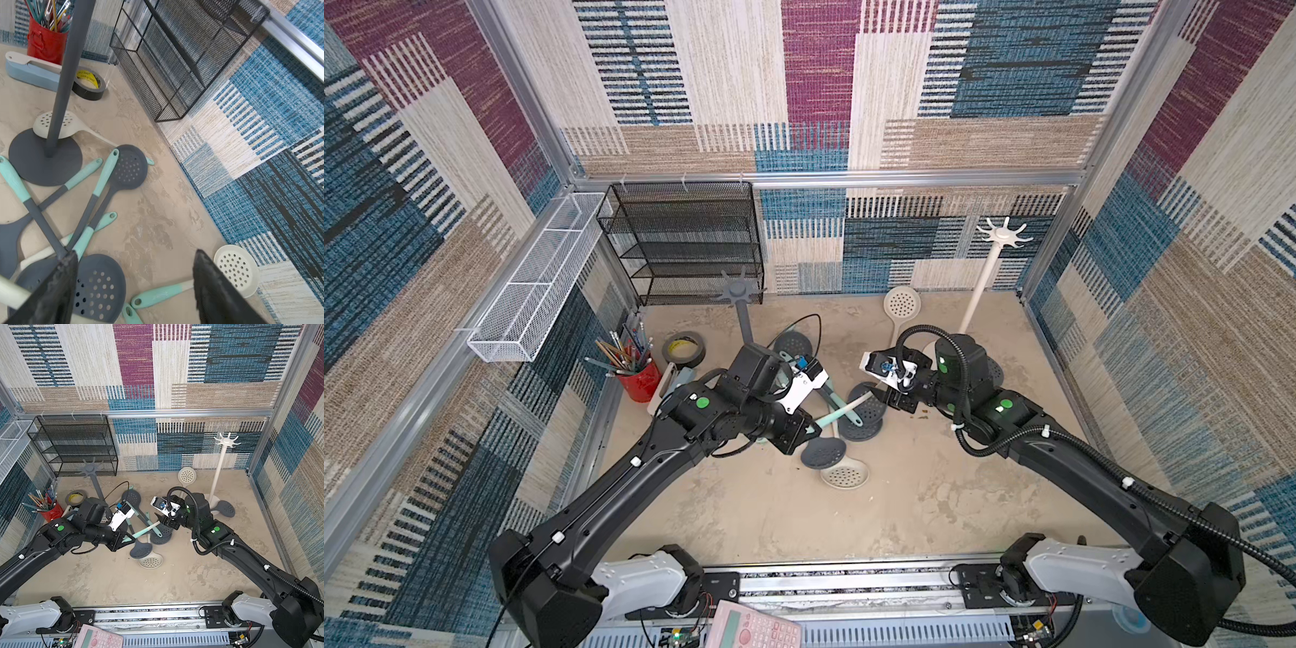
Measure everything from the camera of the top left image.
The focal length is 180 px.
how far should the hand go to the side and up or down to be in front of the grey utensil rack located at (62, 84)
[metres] left 0.107, up 0.062
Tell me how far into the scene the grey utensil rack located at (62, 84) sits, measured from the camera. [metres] 0.260
